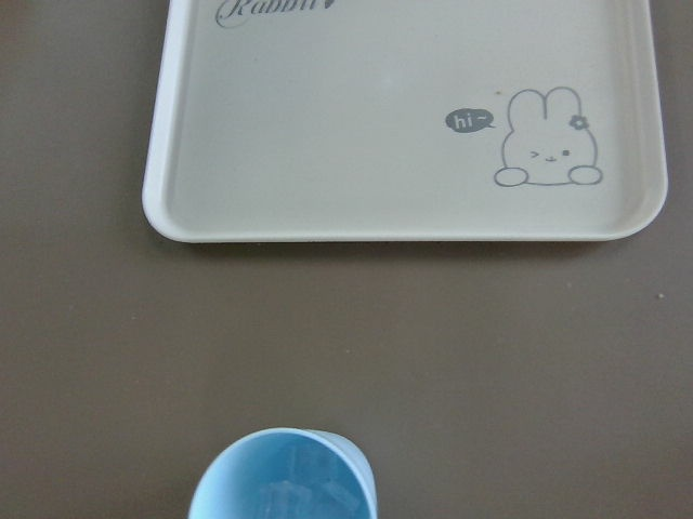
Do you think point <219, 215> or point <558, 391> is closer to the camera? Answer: point <558, 391>
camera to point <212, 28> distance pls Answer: approx. 352 mm
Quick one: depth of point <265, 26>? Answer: approx. 346 mm
